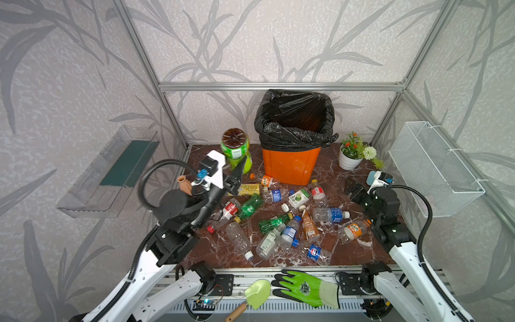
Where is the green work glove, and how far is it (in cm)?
(301, 286), 73.2 cm
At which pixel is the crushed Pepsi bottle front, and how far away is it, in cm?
(317, 254), 77.4 cm
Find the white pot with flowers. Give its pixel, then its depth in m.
(353, 150), 1.005 m
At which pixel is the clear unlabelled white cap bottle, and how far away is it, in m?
(238, 237), 0.816 m
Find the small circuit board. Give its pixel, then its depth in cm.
(204, 303), 71.6 cm
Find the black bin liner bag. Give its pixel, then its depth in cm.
(285, 120), 102.7 cm
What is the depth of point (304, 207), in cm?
93.6
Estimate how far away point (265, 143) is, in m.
0.835
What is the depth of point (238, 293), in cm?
73.4
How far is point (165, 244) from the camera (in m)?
0.420
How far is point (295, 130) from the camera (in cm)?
72.9
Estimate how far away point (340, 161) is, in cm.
108.1
